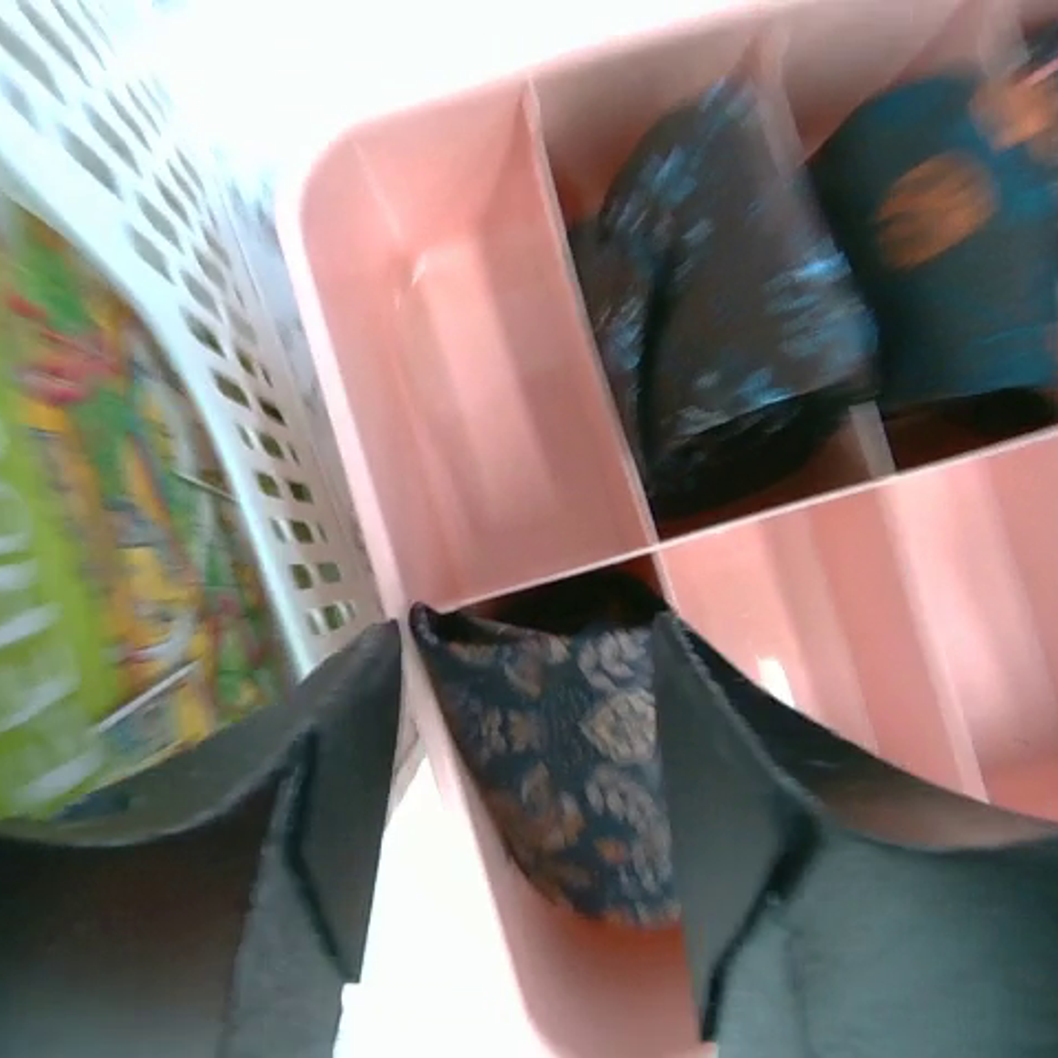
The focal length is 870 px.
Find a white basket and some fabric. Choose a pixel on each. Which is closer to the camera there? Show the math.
White basket: at (25, 87), depth ≈ 15.3 cm
Fabric: at (545, 693), depth ≈ 18.5 cm
Compare the depths: 15.3 < 18.5
Closer: white basket
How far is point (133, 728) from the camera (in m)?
0.146
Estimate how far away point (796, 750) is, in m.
0.090
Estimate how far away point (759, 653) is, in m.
0.275
